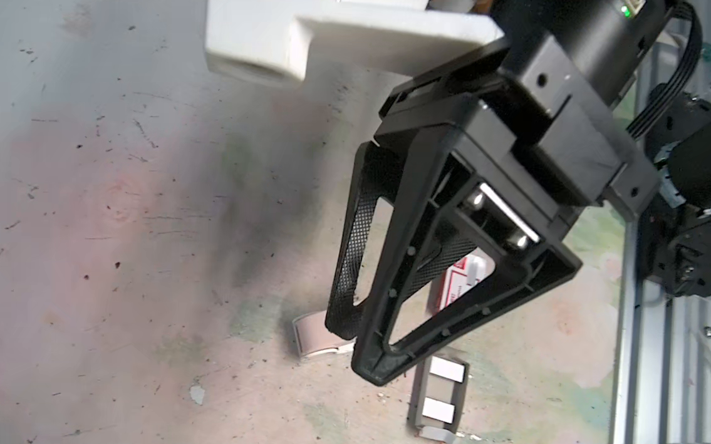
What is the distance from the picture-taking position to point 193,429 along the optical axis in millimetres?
252

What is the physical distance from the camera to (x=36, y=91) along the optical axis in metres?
0.327

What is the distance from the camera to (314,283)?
311mm

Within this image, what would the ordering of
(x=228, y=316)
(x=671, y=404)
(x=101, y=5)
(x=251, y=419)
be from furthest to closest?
(x=101, y=5) → (x=671, y=404) → (x=228, y=316) → (x=251, y=419)

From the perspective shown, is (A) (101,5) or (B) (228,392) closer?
(B) (228,392)

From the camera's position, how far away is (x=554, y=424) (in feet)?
1.005

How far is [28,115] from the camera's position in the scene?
31.7 cm

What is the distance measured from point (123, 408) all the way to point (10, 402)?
0.066 meters

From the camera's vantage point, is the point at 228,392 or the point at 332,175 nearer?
the point at 228,392

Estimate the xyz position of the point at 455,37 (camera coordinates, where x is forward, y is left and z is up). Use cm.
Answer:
(13.8, -2.9, 4.9)

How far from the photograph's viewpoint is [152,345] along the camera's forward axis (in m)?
0.268

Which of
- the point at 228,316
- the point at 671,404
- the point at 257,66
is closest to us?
the point at 257,66

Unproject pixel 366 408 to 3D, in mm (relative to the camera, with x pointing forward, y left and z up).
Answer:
(281, -7, -124)

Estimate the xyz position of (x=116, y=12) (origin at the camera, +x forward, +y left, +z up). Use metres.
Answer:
(0.370, 0.195, 0.154)

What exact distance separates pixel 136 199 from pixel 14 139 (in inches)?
3.68

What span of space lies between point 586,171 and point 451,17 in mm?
58

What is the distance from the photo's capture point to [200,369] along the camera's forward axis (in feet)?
0.880

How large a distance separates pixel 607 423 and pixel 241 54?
1.156ft

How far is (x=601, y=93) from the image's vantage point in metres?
0.147

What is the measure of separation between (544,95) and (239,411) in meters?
0.239

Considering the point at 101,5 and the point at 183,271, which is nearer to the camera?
the point at 183,271

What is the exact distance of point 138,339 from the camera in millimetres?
268

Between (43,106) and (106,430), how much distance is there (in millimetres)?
227
